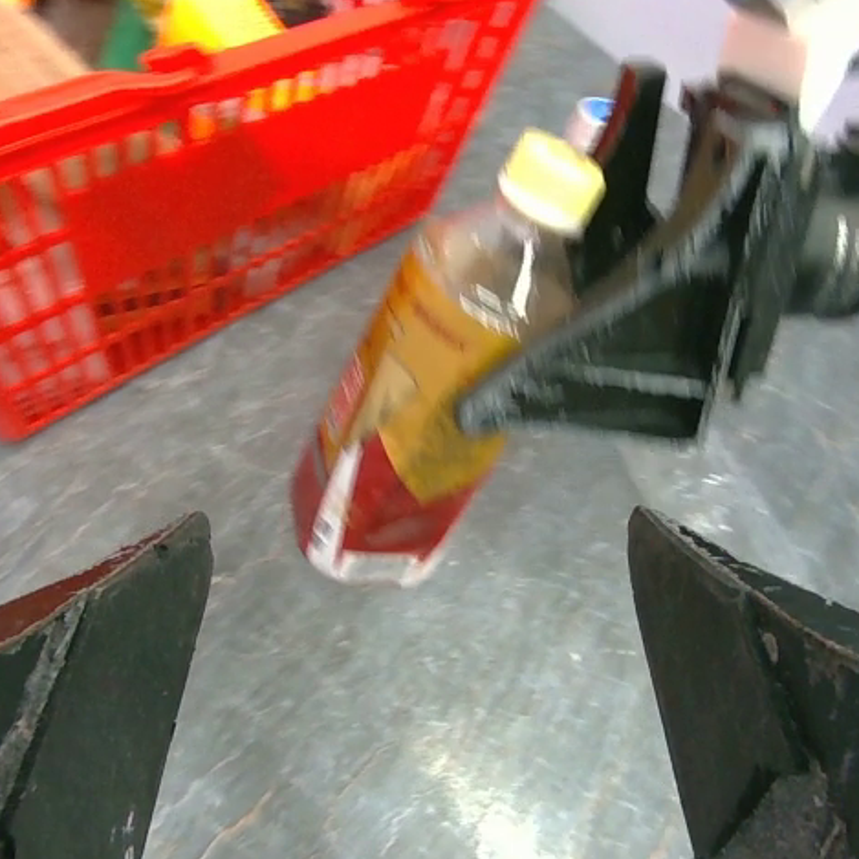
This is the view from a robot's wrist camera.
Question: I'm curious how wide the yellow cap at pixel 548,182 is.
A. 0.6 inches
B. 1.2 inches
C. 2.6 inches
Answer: B. 1.2 inches

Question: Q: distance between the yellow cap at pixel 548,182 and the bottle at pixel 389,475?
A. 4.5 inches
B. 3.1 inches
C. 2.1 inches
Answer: A. 4.5 inches

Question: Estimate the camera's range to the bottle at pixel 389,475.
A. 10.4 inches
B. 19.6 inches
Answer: A. 10.4 inches

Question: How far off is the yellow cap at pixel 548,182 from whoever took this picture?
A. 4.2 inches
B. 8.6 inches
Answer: B. 8.6 inches

